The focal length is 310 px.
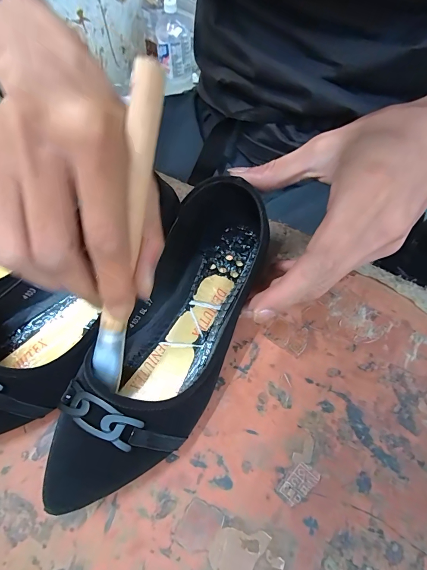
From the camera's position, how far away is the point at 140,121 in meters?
0.15

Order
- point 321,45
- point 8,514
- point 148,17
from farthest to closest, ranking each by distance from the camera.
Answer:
point 148,17, point 321,45, point 8,514

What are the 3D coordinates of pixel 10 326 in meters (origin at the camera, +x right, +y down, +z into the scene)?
(-0.158, 0.034, 0.237)

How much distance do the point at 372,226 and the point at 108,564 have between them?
0.813ft

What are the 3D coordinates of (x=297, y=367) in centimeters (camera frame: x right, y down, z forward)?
(6.2, 6.2, 22.7)

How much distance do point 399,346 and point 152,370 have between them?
184 millimetres

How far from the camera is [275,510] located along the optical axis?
0.18m

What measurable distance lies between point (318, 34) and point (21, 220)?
28.6cm

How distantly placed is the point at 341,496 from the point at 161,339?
16.0cm

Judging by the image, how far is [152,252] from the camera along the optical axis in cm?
18.0

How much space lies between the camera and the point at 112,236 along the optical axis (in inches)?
5.82

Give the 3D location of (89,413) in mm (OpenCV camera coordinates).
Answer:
(-72, 76, 172)

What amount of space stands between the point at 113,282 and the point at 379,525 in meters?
0.21

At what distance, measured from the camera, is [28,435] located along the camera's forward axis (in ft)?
0.67

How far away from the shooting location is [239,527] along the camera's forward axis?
0.583 ft

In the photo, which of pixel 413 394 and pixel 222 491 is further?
pixel 413 394

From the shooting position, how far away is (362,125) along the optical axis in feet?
0.66

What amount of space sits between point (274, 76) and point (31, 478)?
383mm

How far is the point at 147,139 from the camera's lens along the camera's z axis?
0.15 metres

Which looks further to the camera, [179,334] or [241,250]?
[241,250]

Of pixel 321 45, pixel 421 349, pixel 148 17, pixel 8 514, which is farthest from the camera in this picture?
pixel 148 17

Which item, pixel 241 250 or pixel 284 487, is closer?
pixel 284 487

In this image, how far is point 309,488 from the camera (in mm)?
188
